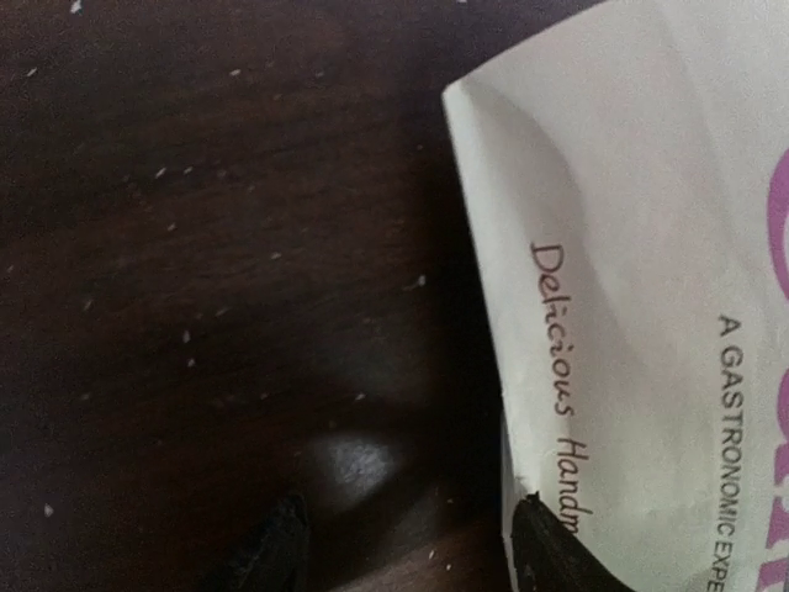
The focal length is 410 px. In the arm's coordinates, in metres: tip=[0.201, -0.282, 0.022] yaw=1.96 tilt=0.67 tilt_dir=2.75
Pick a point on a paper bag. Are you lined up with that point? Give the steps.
Paper bag: pixel (620, 141)
Where the gripper would land, going straight down: (384, 498)
Error right in the picture ≈ 0.022 m
Error up in the picture ≈ 0.084 m
Picture right, in the arm's axes = (cos(yaw), sin(yaw)) = (cos(1.96), sin(1.96)) = (-0.379, 0.925)
Picture up, in the arm's axes = (-sin(yaw), cos(yaw)) = (-0.925, -0.379)
Move = error right × picture right + error up × picture up = 0.022 × (-0.379, 0.925) + 0.084 × (-0.925, -0.379) = (-0.086, -0.011) m
New position = tip + move = (0.201, -0.282) + (-0.086, -0.011) = (0.115, -0.293) m
Length of the move = √((-0.086)² + (-0.011)²) = 0.087 m
Lined up (within 0.02 m)? 0.087 ≥ 0.02, so no
